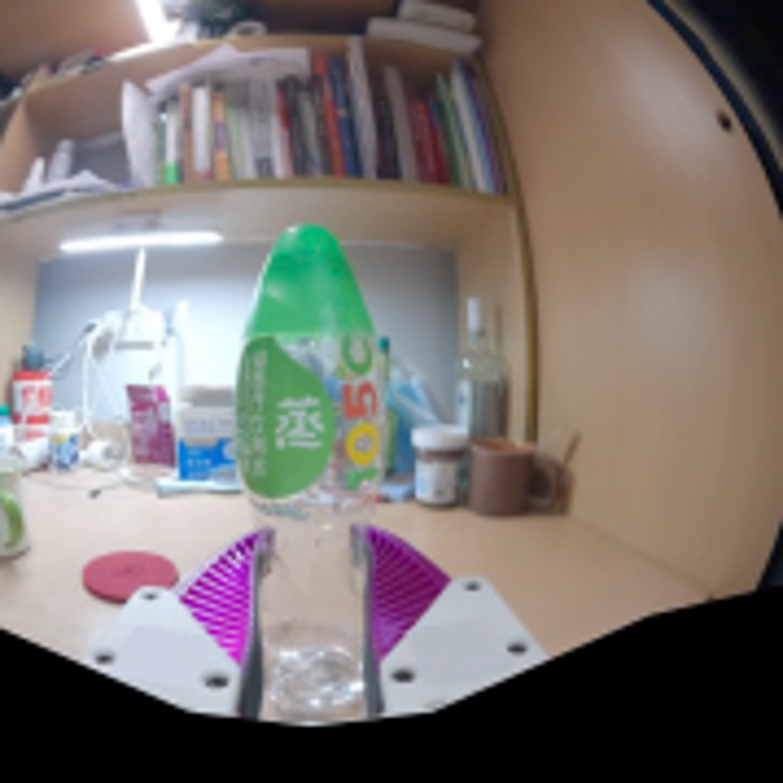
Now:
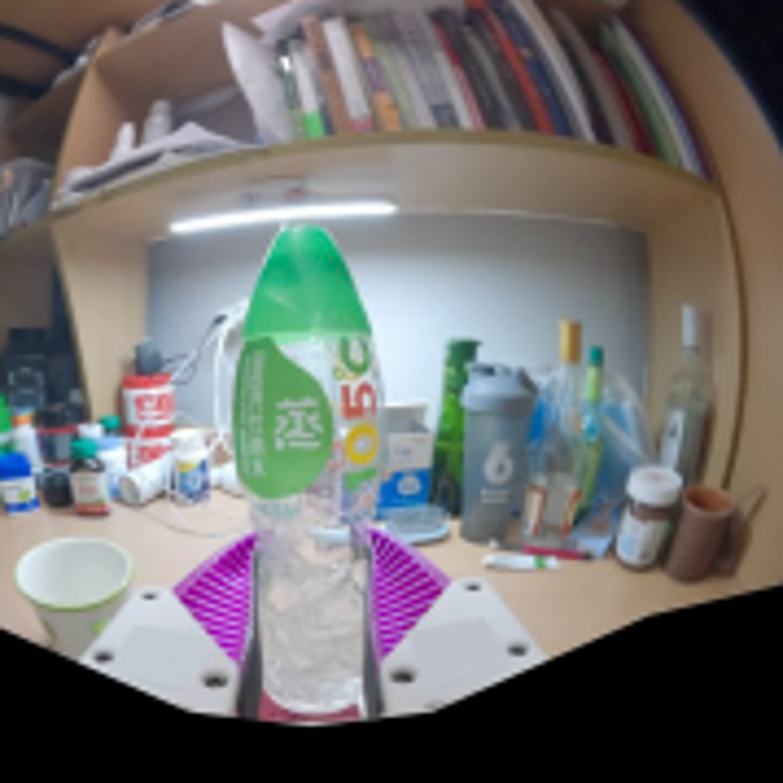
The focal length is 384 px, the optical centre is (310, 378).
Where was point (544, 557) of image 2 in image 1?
hidden
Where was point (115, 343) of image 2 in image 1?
[8, 344]
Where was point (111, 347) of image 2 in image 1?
[5, 347]
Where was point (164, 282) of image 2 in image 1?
[49, 295]
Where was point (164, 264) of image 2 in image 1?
[50, 280]
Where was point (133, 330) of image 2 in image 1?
[22, 334]
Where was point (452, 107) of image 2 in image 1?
[272, 160]
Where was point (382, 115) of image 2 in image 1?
[218, 169]
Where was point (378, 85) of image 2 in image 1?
[220, 144]
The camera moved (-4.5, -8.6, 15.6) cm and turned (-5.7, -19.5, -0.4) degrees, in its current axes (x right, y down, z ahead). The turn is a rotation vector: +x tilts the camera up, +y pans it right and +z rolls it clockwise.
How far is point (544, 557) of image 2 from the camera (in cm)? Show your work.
In image 1: hidden, so can't triangulate
Depth by eye ≈ 34.7 cm
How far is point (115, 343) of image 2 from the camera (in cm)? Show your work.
In image 1: (8, 344)
Lens distortion: too large to triangulate
Depth by eye ≈ 65.8 cm
